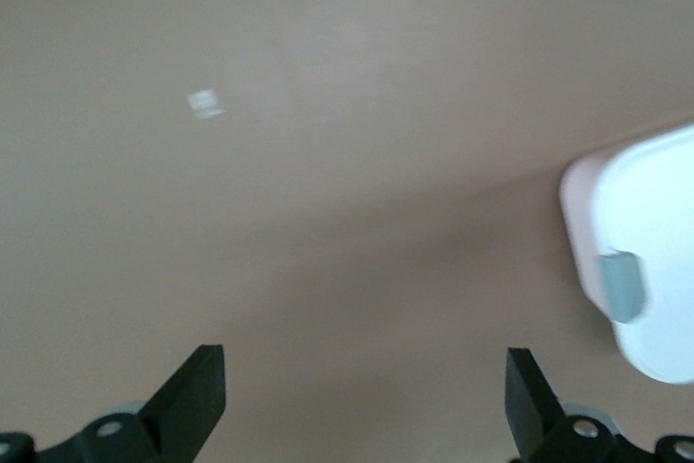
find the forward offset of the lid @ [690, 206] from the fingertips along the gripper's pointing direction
approximately 29.3 cm
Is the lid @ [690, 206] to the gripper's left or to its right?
right
